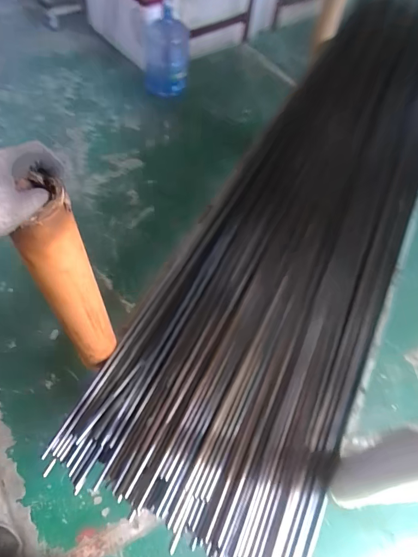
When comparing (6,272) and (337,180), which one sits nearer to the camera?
(337,180)

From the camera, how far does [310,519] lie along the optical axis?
0.66m

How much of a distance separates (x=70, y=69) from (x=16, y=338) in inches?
73.18

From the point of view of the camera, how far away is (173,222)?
6.533 feet

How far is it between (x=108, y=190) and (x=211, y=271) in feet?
4.12

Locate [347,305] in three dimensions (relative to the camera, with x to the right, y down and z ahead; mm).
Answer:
(328, 73, 955)

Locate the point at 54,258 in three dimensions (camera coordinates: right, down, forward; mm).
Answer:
(-220, -26, 521)

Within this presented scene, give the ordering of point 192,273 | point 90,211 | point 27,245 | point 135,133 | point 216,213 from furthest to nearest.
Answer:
point 135,133 > point 90,211 > point 216,213 > point 192,273 > point 27,245

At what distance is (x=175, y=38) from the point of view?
2304 millimetres

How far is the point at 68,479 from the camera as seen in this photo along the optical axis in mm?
1172

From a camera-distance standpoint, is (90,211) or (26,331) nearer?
(26,331)

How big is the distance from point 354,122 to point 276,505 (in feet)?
3.88

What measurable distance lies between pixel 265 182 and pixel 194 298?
0.47 m

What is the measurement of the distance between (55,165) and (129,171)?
1.66 m

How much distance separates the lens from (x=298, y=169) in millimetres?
1224

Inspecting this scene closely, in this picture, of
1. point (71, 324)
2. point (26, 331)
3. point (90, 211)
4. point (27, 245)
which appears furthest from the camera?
point (90, 211)

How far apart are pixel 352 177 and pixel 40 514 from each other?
1.43 metres

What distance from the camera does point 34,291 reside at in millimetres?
1585

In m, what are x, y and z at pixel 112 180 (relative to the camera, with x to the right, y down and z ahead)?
(-0.530, -0.514, 2.082)

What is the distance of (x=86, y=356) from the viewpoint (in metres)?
0.79

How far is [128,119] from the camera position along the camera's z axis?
2.48 meters

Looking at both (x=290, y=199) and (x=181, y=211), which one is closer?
(x=290, y=199)

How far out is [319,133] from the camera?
1.33 m
